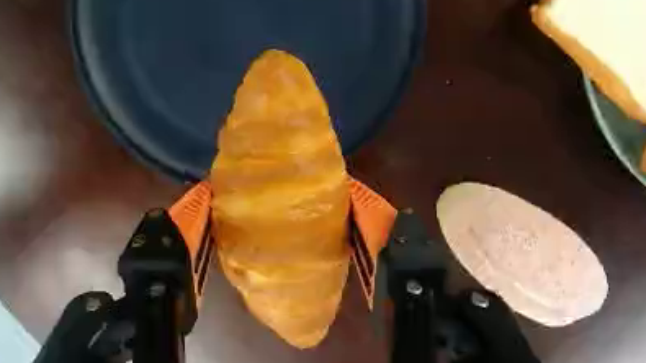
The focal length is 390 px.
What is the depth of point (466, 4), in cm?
27.3
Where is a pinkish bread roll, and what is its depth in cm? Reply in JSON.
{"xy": [522, 254], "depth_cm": 22.8}
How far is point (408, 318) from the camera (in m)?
0.115
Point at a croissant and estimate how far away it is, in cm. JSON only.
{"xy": [280, 180], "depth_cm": 15.1}
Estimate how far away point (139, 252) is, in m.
0.124
